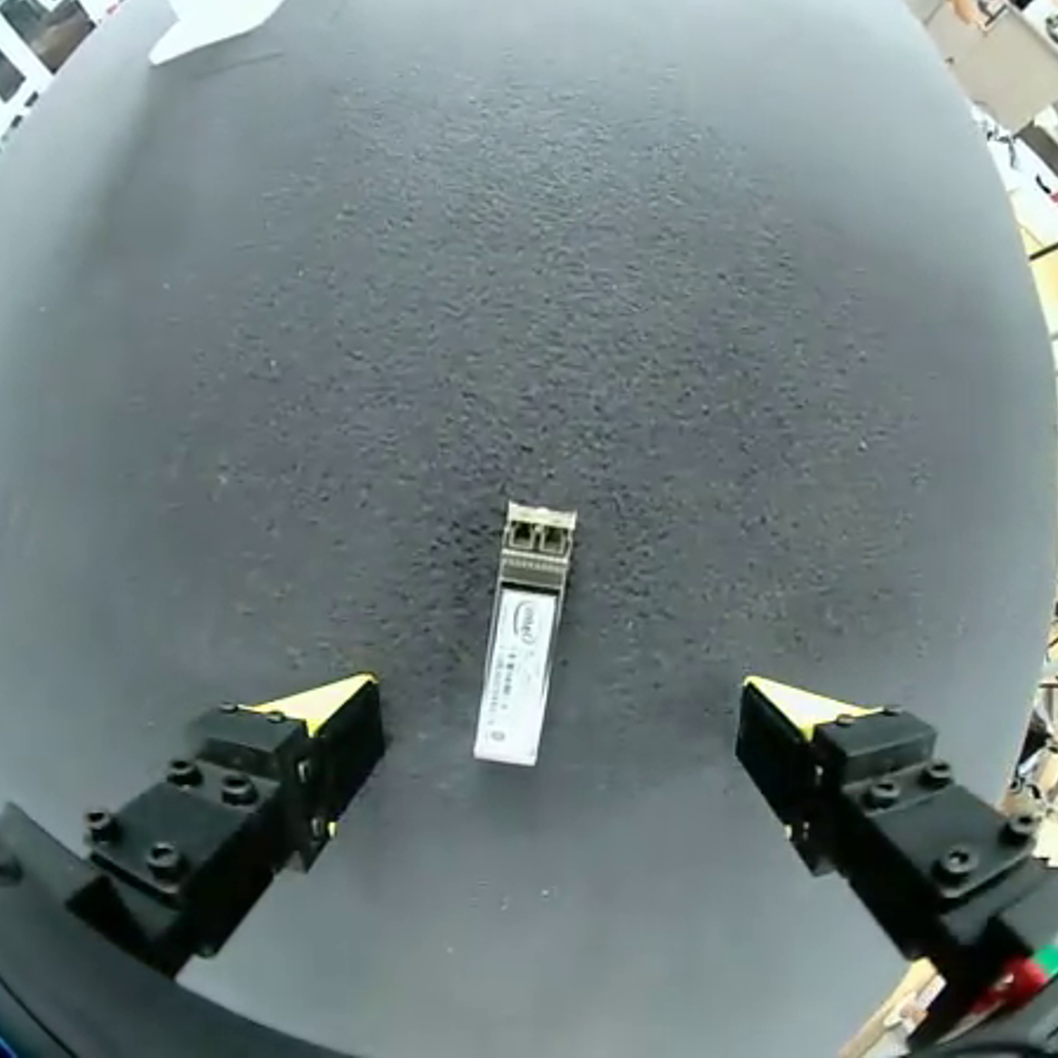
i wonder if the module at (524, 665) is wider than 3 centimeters no
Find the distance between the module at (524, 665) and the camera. 9.5 centimeters
